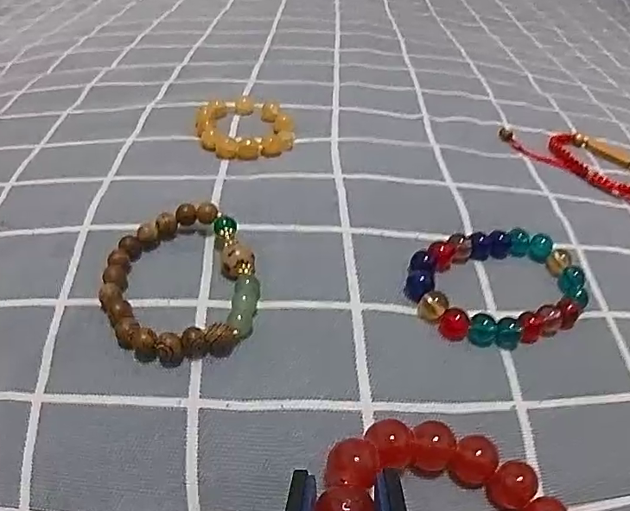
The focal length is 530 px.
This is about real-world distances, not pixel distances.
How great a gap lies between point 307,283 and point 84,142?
0.492 feet

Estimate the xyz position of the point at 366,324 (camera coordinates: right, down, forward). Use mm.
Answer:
(17, 22, 171)

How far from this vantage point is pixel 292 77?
321 mm

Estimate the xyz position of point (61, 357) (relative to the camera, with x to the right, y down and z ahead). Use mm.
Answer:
(-81, 29, 154)

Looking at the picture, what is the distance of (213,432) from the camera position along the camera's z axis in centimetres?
14.0

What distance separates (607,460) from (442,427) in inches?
2.27

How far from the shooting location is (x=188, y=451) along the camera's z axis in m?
0.135

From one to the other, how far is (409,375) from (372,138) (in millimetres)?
142

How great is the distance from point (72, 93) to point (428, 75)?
0.753 feet

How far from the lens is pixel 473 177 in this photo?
0.796ft

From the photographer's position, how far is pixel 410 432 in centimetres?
13.9

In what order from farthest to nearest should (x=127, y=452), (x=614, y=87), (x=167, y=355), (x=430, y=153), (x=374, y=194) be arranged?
(x=614, y=87) → (x=430, y=153) → (x=374, y=194) → (x=167, y=355) → (x=127, y=452)

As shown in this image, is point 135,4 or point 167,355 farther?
point 135,4

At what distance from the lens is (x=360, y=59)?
1.169ft

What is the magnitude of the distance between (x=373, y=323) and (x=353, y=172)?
3.46 inches

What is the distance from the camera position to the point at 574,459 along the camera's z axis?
0.459 ft

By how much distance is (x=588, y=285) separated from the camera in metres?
0.195

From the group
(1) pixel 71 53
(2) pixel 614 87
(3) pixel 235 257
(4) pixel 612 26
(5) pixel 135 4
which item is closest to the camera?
(3) pixel 235 257

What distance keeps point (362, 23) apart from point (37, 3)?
1.240 ft

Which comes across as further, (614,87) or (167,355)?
(614,87)

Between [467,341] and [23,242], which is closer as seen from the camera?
[467,341]

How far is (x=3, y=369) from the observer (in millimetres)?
149

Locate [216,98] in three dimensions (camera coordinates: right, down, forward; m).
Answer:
(-0.056, -0.091, 0.291)
